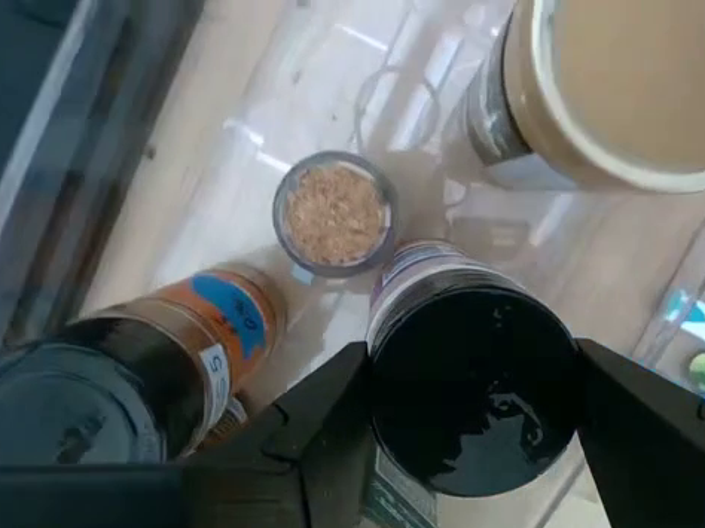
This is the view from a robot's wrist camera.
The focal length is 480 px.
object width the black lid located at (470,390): 37 mm
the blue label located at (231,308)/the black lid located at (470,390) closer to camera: the black lid
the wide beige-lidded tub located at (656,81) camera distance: 88 mm
